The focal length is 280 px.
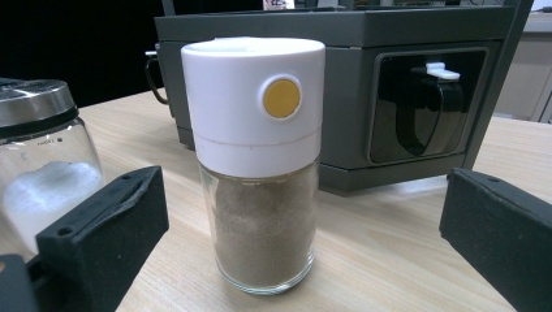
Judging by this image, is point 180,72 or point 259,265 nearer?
point 259,265

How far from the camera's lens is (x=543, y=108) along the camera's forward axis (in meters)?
1.24

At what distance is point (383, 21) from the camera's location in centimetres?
17.1

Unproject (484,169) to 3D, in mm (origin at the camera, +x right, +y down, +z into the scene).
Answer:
(203, 13, 272)

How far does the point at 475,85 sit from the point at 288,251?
0.594ft

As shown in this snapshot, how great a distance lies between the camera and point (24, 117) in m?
0.15

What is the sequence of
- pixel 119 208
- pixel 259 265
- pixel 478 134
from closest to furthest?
pixel 119 208, pixel 259 265, pixel 478 134

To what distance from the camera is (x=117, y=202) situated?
6.7 cm

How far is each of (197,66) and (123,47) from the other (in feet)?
2.88

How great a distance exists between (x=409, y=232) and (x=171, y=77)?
25.2 centimetres

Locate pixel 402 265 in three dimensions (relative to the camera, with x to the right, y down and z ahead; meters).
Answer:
(0.077, 0.067, 0.170)

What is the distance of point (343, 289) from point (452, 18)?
0.18 m

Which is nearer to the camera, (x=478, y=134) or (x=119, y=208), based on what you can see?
(x=119, y=208)

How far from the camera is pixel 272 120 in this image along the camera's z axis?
0.10m

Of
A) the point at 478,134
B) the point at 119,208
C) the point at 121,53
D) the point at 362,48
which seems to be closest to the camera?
the point at 119,208

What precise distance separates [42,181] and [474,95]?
29.2cm

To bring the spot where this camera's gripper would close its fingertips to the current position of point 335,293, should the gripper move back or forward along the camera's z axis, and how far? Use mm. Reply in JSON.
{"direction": "forward", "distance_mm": 42}

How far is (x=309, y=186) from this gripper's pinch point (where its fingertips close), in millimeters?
20

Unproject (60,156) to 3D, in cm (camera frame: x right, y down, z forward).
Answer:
(-12.8, 0.0, 16.7)

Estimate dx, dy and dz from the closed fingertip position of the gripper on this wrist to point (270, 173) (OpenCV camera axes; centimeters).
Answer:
(-1.1, 0.0, -0.1)

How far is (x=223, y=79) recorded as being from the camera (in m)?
0.10

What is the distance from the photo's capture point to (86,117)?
44.0cm

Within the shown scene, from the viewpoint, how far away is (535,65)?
1.21m

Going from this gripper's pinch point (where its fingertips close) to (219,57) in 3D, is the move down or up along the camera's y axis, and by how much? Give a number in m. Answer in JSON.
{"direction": "up", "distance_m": 0.039}

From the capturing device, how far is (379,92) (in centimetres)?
18.9

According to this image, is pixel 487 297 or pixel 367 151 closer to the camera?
pixel 487 297

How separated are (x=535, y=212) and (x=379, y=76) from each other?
13.6 cm
